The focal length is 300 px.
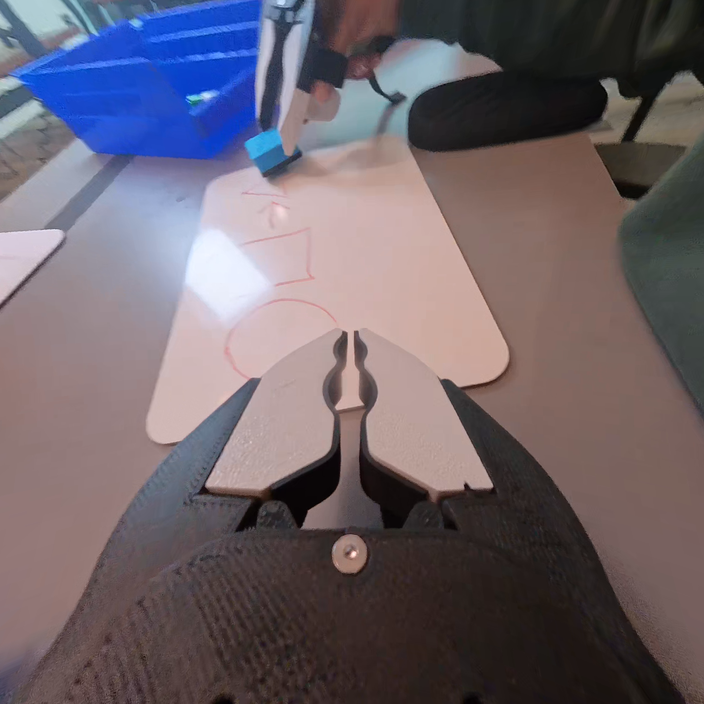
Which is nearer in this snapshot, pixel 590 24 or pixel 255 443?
pixel 255 443

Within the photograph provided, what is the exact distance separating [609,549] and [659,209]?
0.663 feet

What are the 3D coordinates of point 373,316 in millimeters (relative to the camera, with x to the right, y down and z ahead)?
(15, -24, 206)

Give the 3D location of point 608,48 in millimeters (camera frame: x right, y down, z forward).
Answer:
(227, -269, 261)

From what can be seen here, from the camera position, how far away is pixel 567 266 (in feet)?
0.660

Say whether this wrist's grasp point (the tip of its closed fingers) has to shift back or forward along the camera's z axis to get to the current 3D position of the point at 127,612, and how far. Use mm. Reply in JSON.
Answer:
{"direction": "back", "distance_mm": 101}

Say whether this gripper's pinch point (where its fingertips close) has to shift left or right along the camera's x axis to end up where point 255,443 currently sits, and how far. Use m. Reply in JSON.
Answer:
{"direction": "left", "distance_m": 0.024}

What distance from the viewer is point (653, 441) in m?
0.140

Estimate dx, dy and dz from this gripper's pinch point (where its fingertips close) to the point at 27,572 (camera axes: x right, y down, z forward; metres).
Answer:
(-0.174, 0.127, 0.014)

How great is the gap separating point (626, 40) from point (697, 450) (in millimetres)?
346

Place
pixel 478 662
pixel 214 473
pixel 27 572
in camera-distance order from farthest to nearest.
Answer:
pixel 27 572, pixel 214 473, pixel 478 662

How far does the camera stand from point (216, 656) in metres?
0.039

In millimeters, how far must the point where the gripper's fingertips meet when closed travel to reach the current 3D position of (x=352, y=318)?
66

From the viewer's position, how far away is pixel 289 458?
7.0 centimetres

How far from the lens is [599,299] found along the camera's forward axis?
0.184 metres

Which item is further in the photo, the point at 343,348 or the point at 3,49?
the point at 3,49

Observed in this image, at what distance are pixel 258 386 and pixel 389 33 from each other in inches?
15.20

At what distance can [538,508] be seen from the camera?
61 millimetres

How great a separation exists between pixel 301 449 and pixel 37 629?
193 mm

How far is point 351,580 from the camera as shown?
47mm

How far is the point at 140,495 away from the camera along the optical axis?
0.062 meters

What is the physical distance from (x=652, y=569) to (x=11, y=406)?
0.393 meters

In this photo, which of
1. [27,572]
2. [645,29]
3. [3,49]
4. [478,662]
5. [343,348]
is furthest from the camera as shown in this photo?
[3,49]

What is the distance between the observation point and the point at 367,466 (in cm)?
7.2

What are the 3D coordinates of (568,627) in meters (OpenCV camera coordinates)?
(0.031, 0.040, 0.042)

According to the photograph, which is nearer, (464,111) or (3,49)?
(464,111)

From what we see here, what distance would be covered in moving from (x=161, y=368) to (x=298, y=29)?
0.298 metres
